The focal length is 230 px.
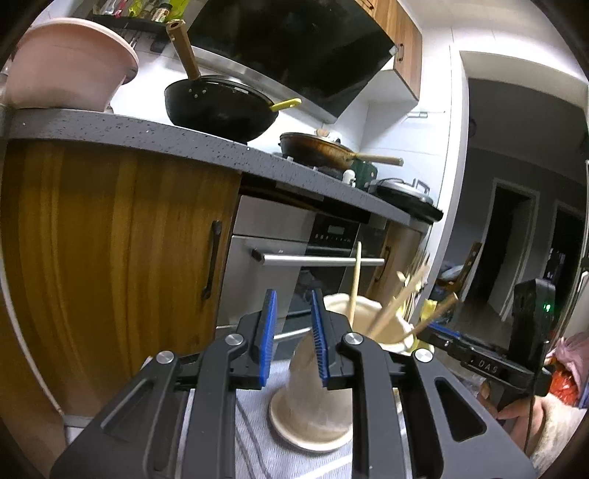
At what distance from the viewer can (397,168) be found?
1189 millimetres

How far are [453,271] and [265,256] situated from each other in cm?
212.4

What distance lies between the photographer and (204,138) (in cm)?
29.7

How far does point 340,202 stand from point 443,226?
0.722 metres

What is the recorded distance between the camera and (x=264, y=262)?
422 millimetres

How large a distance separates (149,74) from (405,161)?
136.0 cm

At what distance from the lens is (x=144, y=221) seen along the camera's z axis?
0.303m

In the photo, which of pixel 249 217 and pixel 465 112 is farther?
pixel 465 112

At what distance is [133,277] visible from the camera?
0.313 metres

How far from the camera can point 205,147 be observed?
30.3 cm

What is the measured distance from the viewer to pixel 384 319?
0.601 feet

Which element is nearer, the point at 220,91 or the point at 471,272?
the point at 220,91

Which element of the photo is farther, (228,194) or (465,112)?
(465,112)

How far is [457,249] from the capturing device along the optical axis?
109.00 inches

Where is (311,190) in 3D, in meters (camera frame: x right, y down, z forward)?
(0.041, -0.105, 0.460)

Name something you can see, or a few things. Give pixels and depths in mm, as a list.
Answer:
- chopstick holder (319, 405): 142 mm

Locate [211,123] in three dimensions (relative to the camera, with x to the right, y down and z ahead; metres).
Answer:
(-0.206, -0.305, 0.502)

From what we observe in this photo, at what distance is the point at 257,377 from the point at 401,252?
1.004 m
